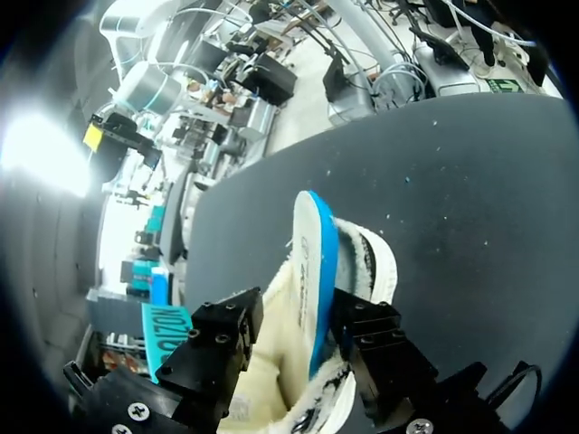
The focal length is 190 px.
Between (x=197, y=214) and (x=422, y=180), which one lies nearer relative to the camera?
(x=422, y=180)

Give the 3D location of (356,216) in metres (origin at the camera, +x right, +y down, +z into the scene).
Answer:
(0.057, -0.005, 0.169)

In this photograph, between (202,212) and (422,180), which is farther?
(202,212)

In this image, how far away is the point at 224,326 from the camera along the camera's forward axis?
0.220ft

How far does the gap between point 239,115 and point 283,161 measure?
5.771 feet

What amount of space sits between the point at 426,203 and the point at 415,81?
2.872 ft

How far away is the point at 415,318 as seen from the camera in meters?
0.109

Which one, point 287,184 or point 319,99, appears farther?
point 319,99

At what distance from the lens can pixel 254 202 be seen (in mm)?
306

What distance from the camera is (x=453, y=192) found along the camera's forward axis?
0.352ft

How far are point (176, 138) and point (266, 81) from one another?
2.235 metres

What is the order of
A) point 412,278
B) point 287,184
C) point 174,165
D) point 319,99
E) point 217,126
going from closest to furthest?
point 412,278 → point 287,184 → point 319,99 → point 217,126 → point 174,165

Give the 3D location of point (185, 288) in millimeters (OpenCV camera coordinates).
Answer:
(-367, 226, 544)

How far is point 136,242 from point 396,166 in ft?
12.695

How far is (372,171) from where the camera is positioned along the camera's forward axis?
0.544 ft

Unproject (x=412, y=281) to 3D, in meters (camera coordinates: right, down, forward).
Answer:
(0.089, 0.045, 0.119)

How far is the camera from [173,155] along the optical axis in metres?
2.898

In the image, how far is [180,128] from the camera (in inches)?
108.24

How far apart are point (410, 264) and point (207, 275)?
414 mm

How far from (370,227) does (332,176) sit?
73mm

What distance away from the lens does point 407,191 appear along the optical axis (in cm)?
13.7

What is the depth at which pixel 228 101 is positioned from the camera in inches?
85.42

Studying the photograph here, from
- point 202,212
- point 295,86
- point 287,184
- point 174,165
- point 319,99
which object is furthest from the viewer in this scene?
point 174,165
